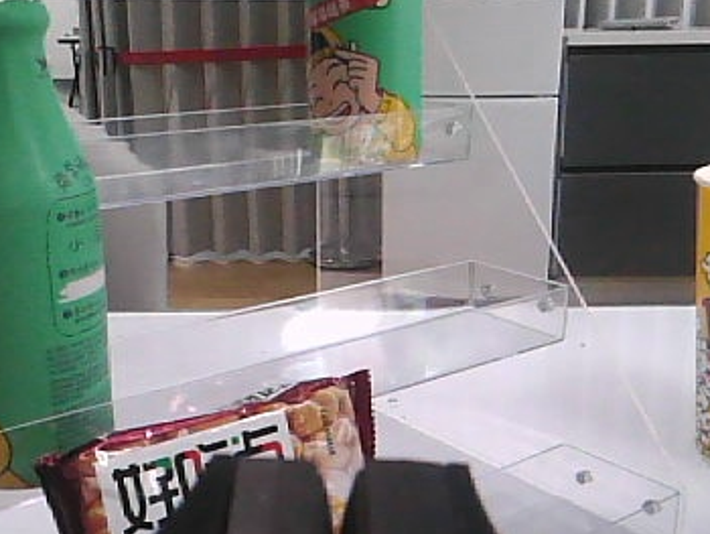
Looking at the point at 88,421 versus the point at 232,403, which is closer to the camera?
the point at 88,421

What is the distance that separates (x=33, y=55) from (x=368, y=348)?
0.671 feet

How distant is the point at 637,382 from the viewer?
0.765 m

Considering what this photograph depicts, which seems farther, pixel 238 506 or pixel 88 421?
pixel 88 421

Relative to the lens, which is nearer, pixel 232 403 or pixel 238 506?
pixel 238 506

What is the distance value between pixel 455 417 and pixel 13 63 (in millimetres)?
436

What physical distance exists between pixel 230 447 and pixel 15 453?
0.080 meters

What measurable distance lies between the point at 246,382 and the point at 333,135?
15.4cm

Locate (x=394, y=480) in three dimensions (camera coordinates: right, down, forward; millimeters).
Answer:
(4, 22, 104)

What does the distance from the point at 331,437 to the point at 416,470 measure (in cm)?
30.3

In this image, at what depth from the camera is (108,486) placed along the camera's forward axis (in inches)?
13.64

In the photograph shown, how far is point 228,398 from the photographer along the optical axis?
1.366 ft

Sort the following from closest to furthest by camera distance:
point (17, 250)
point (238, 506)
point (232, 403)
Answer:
point (238, 506), point (17, 250), point (232, 403)

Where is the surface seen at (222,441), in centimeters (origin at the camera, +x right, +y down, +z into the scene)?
(-5.0, 6.6, 37.4)

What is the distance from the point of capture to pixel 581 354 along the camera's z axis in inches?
32.60

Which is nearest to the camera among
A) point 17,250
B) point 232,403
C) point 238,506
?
point 238,506

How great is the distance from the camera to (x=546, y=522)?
1.827 feet

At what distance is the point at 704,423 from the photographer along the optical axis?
0.627m

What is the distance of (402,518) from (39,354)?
298 mm

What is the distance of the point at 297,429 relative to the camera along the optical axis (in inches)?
15.55

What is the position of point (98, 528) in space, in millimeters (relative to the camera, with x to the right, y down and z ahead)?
(-90, 92, 344)

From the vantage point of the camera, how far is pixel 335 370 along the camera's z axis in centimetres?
46.7

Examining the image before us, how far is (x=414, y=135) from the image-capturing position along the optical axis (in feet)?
1.827
